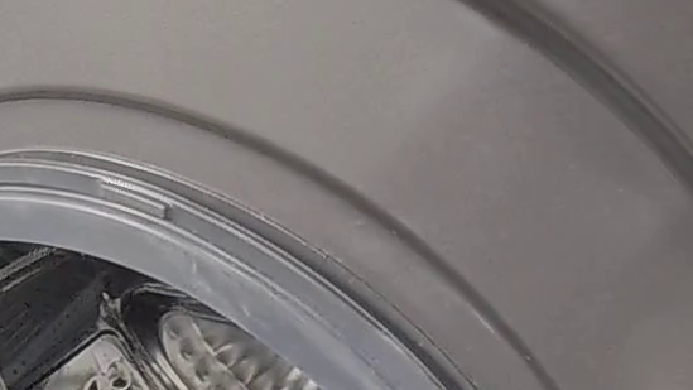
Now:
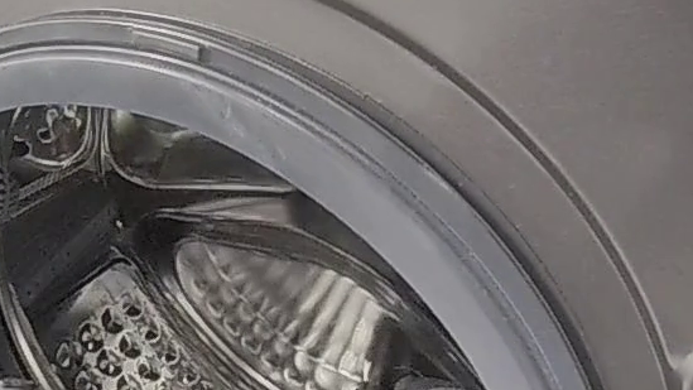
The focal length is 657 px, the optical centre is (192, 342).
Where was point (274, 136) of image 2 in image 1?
[237, 293]
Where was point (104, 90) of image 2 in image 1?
[74, 234]
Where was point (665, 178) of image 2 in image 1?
[619, 347]
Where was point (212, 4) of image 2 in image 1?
[176, 156]
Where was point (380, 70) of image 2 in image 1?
[340, 232]
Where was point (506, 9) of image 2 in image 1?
[464, 183]
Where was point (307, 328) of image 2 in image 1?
out of view
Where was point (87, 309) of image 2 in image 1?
[74, 382]
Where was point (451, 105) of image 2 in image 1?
[409, 269]
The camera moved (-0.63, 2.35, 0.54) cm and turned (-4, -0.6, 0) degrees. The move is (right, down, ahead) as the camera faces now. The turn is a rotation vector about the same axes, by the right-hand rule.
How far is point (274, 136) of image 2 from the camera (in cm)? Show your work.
Same point in image 1: (237, 293)
Lens distortion: small
With the camera's turn undone = (237, 293) rotated by (4, 0.6, 0) degrees = (244, 247)
Disparity in y = 247 − 136 = 111 px
Pixels from centre = 247 − 342 = -95 px
Depth = (focal length × move down − pixels from centre × move ahead) ÷ disparity = (657 × 2.35 − (-95) × 0.54) ÷ 111 = (1543.95 − (-51.3)) ÷ 111 = 1595.25 ÷ 111 = 14.4 cm
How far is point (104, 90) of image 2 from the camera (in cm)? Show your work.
Same point in image 1: (74, 234)
Lens distortion: too large to triangulate
Estimated depth ≈ 15.7 cm
